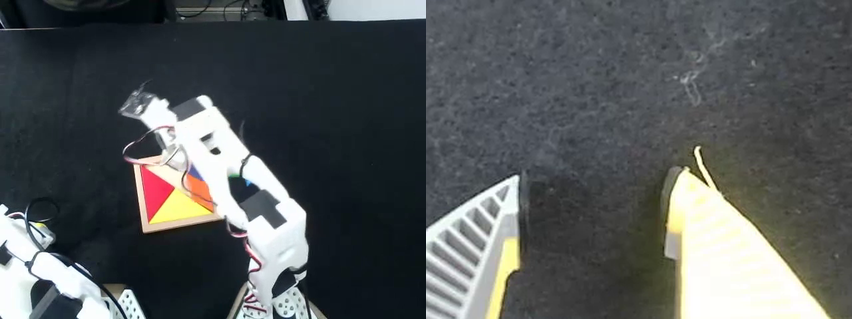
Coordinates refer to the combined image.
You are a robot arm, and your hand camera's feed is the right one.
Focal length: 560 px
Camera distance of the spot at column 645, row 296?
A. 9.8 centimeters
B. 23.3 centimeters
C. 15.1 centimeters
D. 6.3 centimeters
C
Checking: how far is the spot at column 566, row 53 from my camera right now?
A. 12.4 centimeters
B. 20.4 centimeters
A
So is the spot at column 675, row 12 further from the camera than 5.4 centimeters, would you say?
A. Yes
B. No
A
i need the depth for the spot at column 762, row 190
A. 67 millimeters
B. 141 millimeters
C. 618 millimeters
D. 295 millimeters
B
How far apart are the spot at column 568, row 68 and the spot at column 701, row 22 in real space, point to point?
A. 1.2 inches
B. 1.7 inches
A
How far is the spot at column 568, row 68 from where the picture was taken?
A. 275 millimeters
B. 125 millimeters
B
